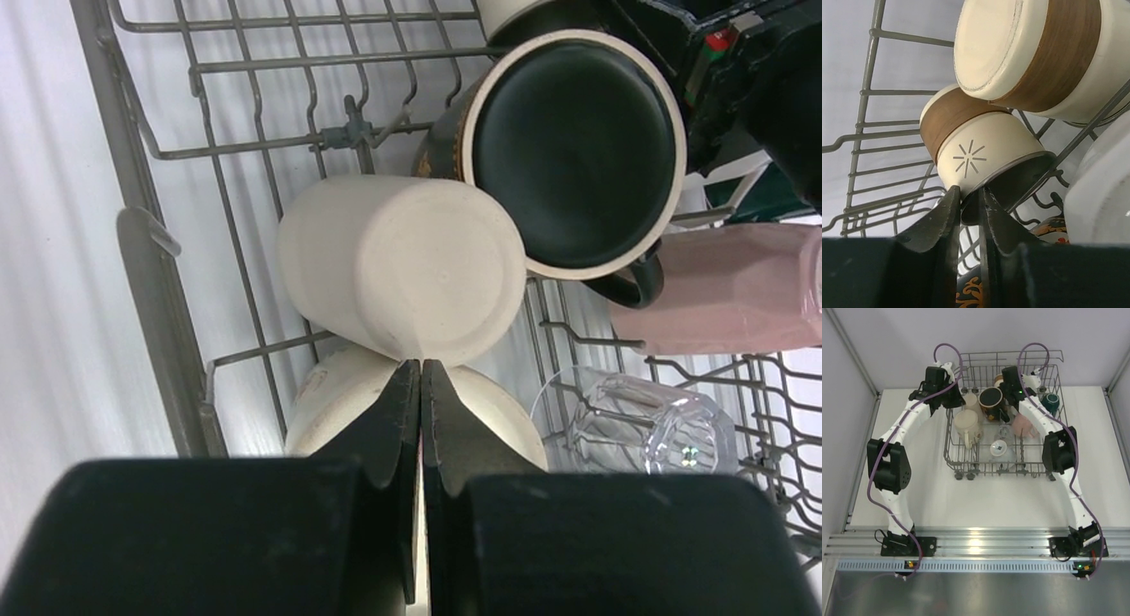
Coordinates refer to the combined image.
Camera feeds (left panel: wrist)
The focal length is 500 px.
**Question:** what is distance of pixel (652, 109) to the camera
Give it in meters.
**Answer:** 0.215 metres

**Question:** the black mug at (571, 148) further than 0.48 metres from cam
Return a boolean.
**Answer:** False

**Question:** Depth estimate for the pink cup at (732, 309), please. Give it in meters.
**Answer:** 0.276 metres

**Question:** What's the camera depth reading for pixel (369, 225) (meters)?
**Answer:** 0.152 metres

